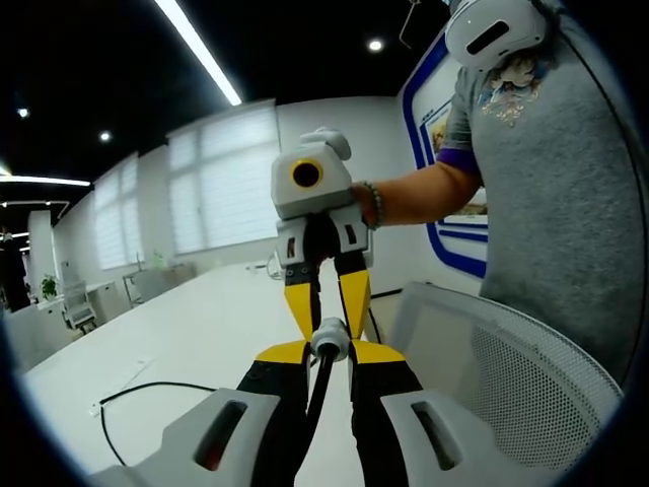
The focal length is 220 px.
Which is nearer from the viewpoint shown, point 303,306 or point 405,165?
point 303,306

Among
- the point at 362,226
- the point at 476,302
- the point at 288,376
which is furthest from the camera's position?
the point at 476,302

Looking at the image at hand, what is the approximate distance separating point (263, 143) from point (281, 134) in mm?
256

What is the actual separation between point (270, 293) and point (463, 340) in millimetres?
841

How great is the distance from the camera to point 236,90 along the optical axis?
1.834 metres

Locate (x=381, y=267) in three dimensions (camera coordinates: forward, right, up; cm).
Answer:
(250.4, 64.4, -26.6)

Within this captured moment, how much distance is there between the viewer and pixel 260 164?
7.883 feet

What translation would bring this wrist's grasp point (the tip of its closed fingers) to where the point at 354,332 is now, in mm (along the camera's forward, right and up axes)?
(14, 14, 2)

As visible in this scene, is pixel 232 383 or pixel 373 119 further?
pixel 373 119

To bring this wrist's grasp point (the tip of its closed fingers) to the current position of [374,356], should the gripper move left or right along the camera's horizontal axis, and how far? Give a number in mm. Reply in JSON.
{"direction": "right", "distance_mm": 18}

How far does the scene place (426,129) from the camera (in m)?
1.905

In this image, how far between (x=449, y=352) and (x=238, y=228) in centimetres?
256.2

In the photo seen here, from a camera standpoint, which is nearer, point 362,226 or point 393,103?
point 362,226

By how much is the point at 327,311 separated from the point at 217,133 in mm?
2852

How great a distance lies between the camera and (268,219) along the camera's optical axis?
2452 mm

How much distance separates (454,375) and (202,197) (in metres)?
2.950

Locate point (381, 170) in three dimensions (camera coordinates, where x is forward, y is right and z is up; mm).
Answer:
(2420, 647, 894)

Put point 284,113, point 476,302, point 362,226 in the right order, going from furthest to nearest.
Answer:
point 284,113 → point 476,302 → point 362,226

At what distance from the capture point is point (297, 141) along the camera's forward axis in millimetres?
2384

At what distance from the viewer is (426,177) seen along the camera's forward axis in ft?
1.055

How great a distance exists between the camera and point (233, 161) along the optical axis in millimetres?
2386

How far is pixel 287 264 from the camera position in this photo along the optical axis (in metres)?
0.180

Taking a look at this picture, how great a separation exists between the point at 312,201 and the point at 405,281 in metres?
2.559

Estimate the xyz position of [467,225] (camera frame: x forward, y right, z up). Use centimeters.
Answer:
(154.0, 119.1, 16.5)

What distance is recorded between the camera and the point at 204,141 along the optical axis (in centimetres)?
234.9

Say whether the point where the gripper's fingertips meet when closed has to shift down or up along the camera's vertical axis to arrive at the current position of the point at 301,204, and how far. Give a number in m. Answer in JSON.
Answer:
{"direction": "up", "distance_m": 0.098}

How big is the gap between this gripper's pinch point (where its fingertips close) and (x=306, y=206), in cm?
13.5
